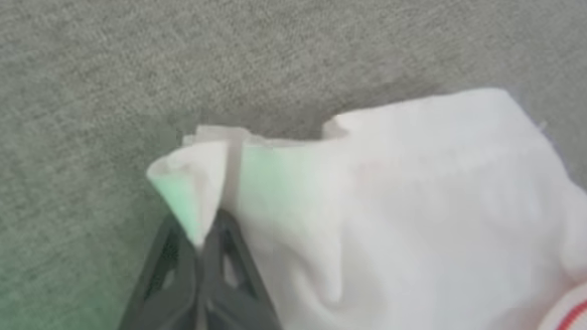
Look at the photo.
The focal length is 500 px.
Comparing the surface at (x=565, y=9) with the surface at (x=122, y=57), the object at greater depth is the surface at (x=565, y=9).
The distance from the camera to the surface at (x=426, y=55) is 15 cm.
The depth of the surface at (x=28, y=75) is 10 cm.
The vector from the surface at (x=28, y=75) to the surface at (x=119, y=126) has a length of 2 cm.
The camera sees the surface at (x=578, y=133) at a depth of 18 cm.
In this image, the depth of the surface at (x=401, y=15) is roughly 15 cm.
The direct distance between the surface at (x=578, y=133) and the surface at (x=426, y=55) works out to 7 cm.
distance from the surface at (x=401, y=15) to the surface at (x=565, y=9) is roughly 8 cm
